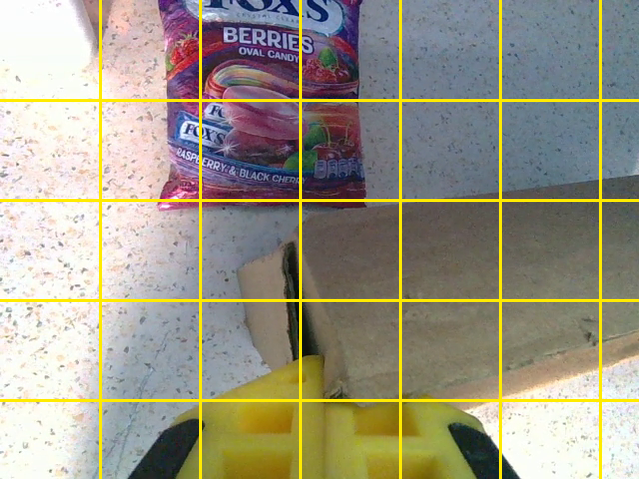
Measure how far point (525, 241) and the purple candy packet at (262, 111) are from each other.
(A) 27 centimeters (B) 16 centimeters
(B)
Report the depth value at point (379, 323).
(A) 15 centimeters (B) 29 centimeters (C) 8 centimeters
(C)
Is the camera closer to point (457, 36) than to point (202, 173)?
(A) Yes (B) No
(B)
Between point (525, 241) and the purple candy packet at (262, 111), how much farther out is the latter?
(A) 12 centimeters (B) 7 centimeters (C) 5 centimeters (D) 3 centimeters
(A)
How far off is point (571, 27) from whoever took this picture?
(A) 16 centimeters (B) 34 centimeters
(B)
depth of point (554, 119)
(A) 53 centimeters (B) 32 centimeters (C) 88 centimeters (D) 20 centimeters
(B)
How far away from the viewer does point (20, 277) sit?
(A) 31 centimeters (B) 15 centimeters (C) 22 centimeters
(C)
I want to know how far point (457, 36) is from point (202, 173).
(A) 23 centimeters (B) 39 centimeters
(A)
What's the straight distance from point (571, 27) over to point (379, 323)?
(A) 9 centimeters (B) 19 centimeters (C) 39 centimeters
(C)
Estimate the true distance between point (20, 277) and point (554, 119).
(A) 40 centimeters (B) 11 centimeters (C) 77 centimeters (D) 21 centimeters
(A)
